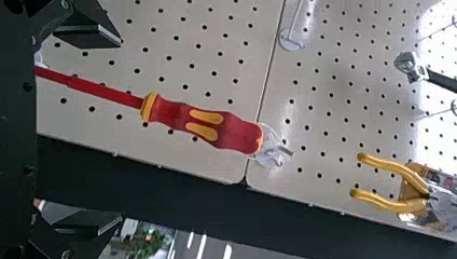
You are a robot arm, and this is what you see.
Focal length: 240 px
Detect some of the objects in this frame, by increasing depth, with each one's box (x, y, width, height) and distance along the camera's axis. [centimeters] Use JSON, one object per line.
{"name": "red yellow screwdriver", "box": [36, 67, 227, 88], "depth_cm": 18.5}
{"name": "yellow handled pliers", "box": [350, 153, 80, 60], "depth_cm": 26.0}
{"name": "metal pegboard hook", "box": [250, 123, 44, 44], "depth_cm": 29.3}
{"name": "metal pegboard hook", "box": [279, 0, 26, 51], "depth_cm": 33.4}

